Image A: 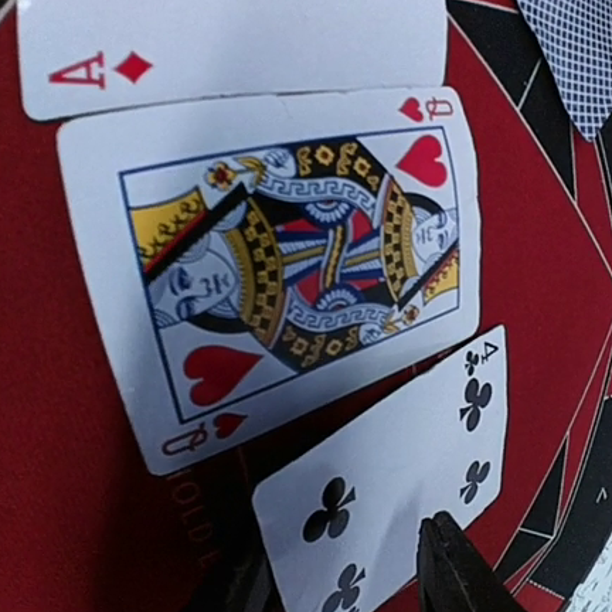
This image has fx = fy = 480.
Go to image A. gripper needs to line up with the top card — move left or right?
left
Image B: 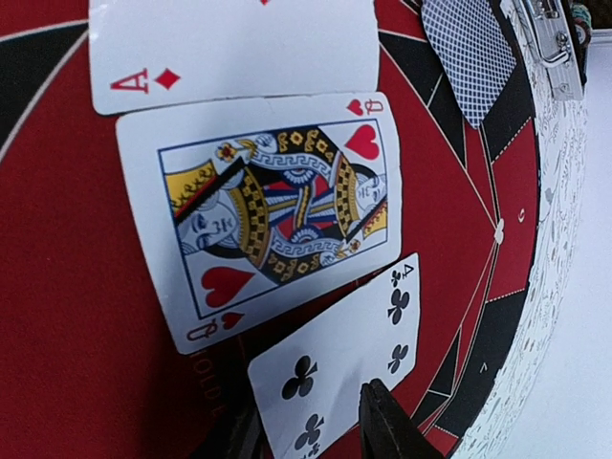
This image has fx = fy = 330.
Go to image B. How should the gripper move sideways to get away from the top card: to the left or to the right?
right
